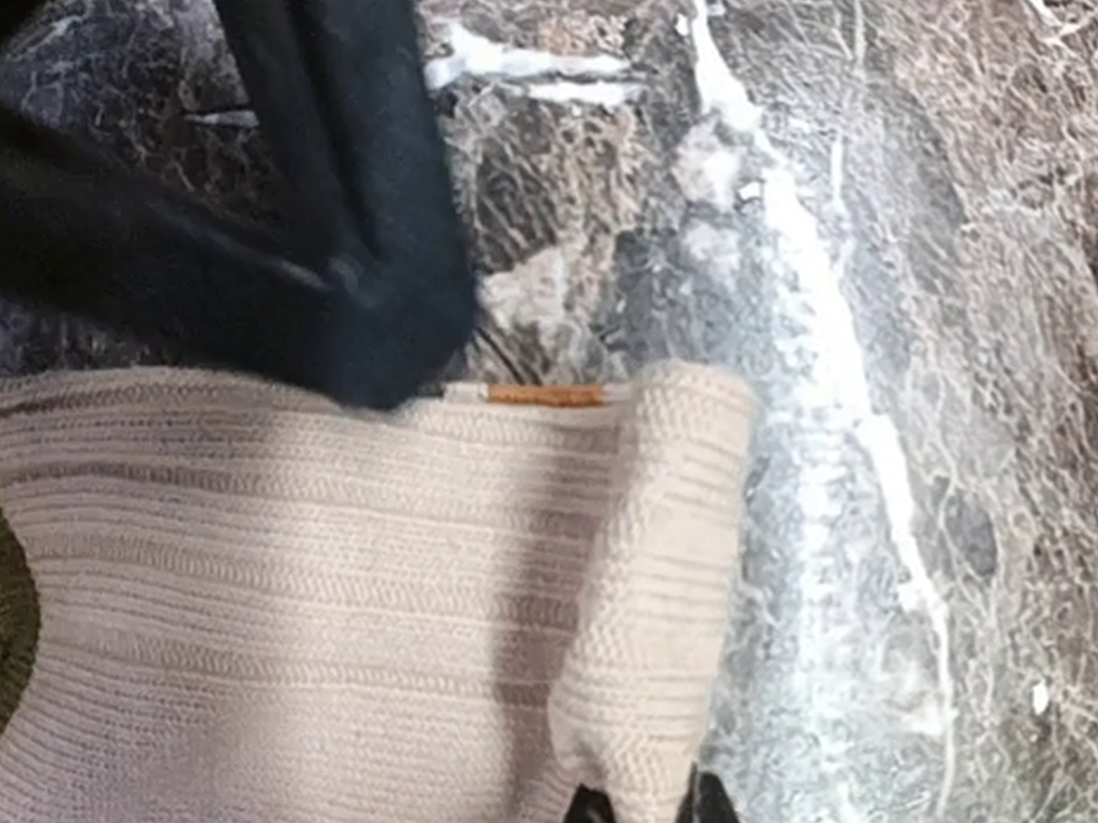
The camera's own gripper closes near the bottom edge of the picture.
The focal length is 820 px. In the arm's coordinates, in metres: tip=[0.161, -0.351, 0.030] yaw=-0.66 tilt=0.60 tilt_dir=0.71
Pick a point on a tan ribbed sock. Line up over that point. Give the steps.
Tan ribbed sock: at (345, 648)
Spot straight below the gripper: (629, 757)
Error right in the picture ≈ -0.039 m
Error up in the picture ≈ 0.018 m
Picture right, in the arm's axes = (cos(yaw), sin(yaw)) = (cos(-0.66), sin(-0.66)) = (0.790, -0.613)
Picture up, in the arm's axes = (-sin(yaw), cos(yaw)) = (0.613, 0.790)
Move = error right × picture right + error up × picture up = -0.039 × (0.790, -0.613) + 0.018 × (0.613, 0.790) = (-0.020, 0.038) m
New position = tip + move = (0.161, -0.351) + (-0.020, 0.038) = (0.141, -0.313) m
Distance to move = √((-0.020)² + 0.038²) = 0.043 m
Lined up to begin with (within 0.02 m)? 0.043 ≥ 0.02, so no
